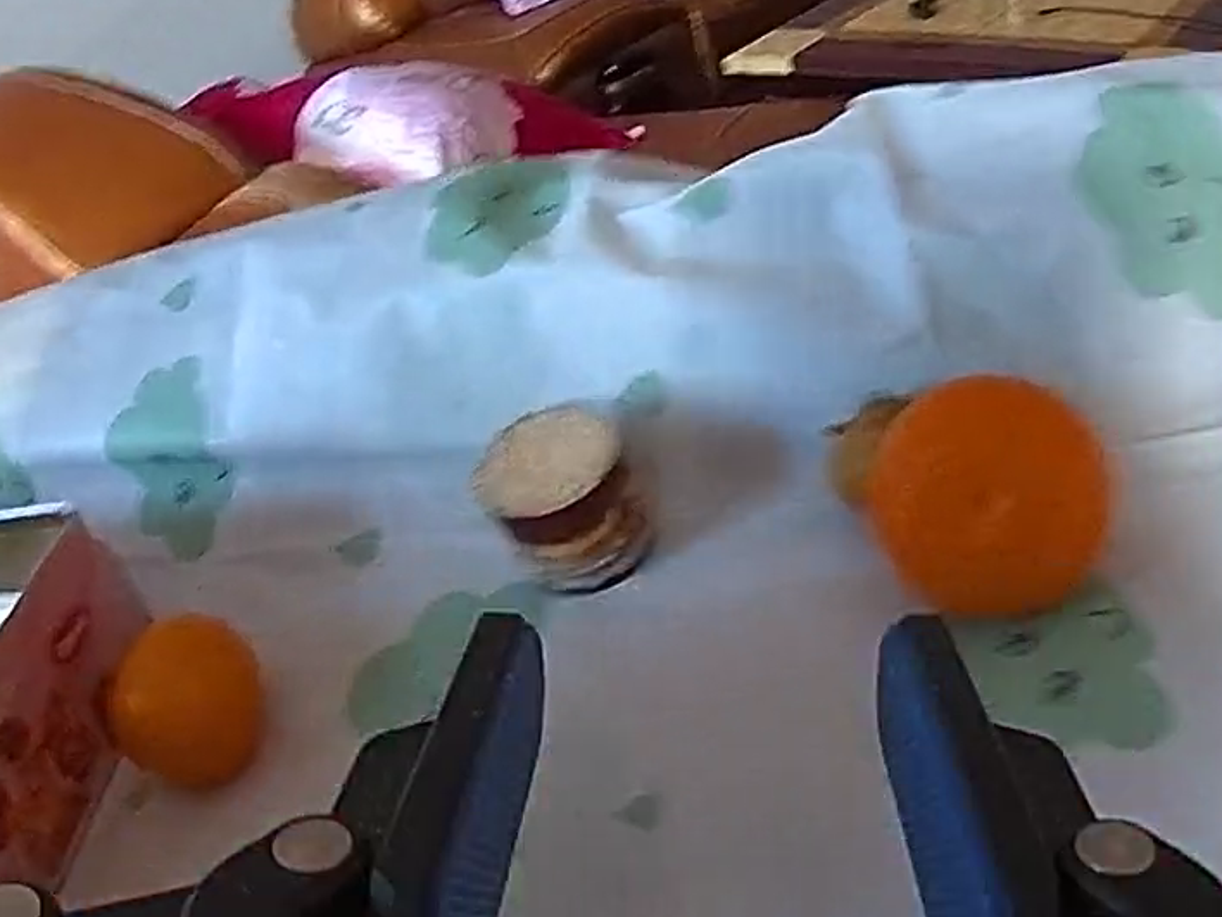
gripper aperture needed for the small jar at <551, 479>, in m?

0.031 m

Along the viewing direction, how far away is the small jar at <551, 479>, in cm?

23.1 cm

